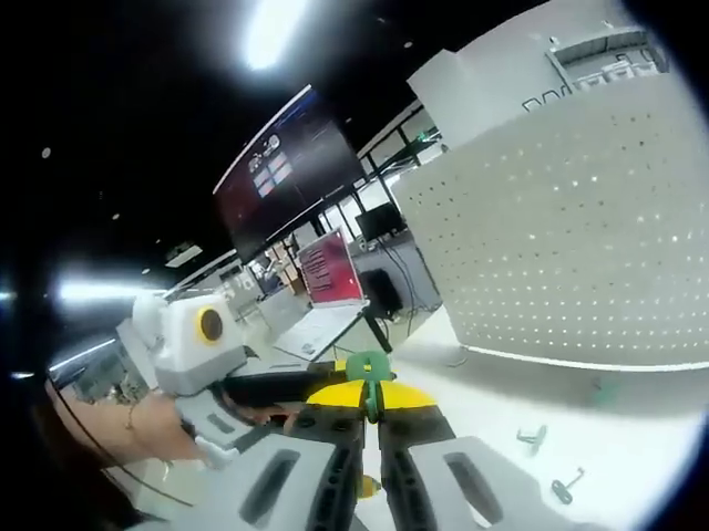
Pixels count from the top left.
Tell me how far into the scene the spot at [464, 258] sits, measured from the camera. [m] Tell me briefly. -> It's 0.36 meters away.
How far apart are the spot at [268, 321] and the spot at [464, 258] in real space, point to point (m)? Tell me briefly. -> 4.32 meters
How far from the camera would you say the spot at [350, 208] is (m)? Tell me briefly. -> Approximately 5.61 meters.
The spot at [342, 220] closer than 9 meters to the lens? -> yes
